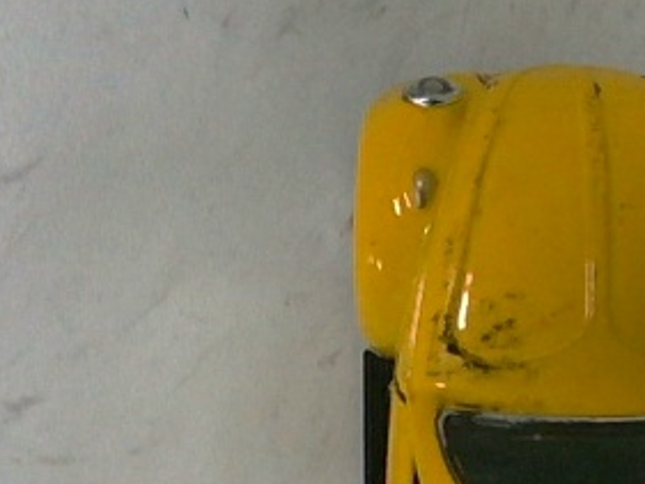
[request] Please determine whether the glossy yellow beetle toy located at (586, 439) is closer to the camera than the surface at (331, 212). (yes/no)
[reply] yes
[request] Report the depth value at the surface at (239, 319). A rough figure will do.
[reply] I'd estimate 0.11 m.
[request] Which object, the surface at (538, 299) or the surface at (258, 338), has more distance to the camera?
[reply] That would be the surface at (258, 338).
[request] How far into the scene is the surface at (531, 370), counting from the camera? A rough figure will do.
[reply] Close to 0.08 m.
